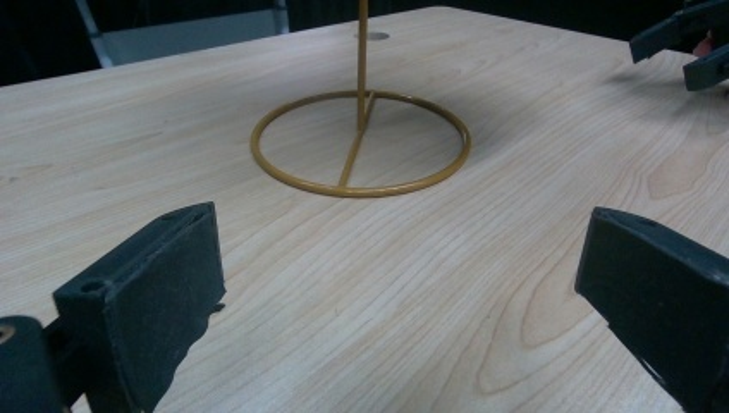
Q: Is the separation between the point at 294,331 and the camera under 0.3 meters? Reply YES or NO.
A: YES
Q: For this image, determine the depth of the point at 540,370. No need to be exact.
A: 0.13 meters
Q: The point at 226,389 — depth? No need to be exact.
A: 0.13 meters
Q: Need depth of the point at 628,305 from the camera. No need to be exact.
A: 0.08 meters
Q: The point at 143,50 — depth? No need to be exact.
A: 1.47 meters
